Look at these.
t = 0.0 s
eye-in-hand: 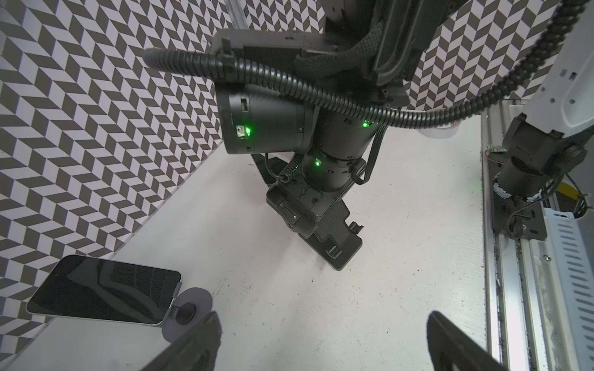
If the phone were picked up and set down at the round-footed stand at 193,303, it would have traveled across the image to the right.
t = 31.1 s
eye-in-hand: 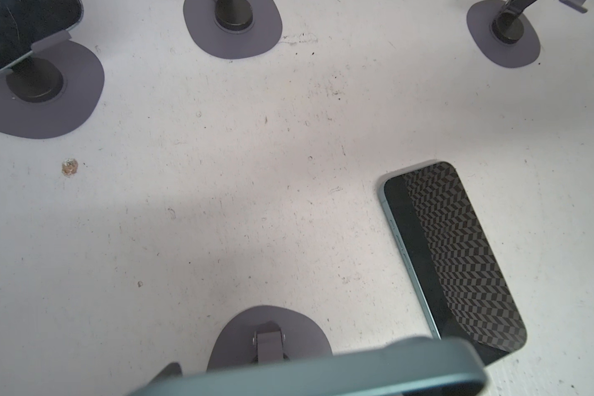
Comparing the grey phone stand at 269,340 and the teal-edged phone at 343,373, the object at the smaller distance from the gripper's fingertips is the teal-edged phone.
